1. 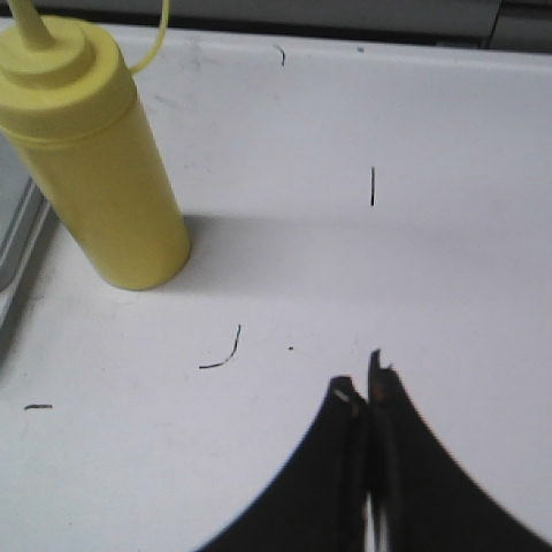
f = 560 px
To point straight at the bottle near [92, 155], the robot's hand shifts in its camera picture up.
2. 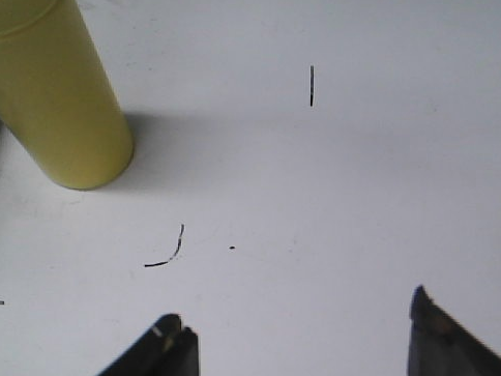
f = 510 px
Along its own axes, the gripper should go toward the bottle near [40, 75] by 4.9 inches to the left and 1.7 inches up.
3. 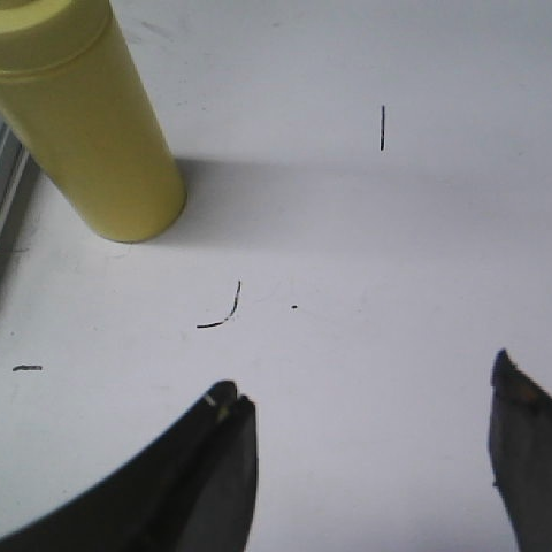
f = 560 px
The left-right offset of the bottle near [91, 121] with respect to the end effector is 4.8 inches to the left.
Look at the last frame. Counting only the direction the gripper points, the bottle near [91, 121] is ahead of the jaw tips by 6.2 inches.
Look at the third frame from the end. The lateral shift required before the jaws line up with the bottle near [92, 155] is 4.9 inches to the left.
